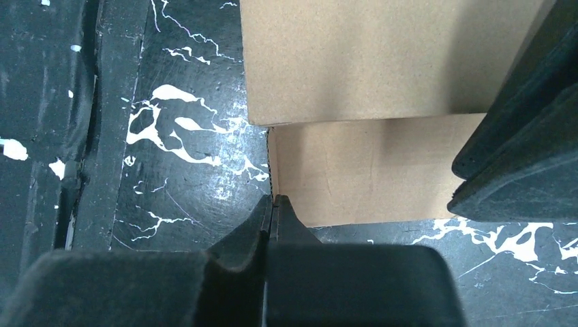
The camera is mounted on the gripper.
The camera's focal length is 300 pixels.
If I flick the box @ (376, 73) sideways toward whichever left-or-right border of the image is closest, does it go right or left?
Answer:
right
Does a rightward nudge carry the box @ (376, 73) away from the centre or toward the centre of the image?
Answer:
away from the centre
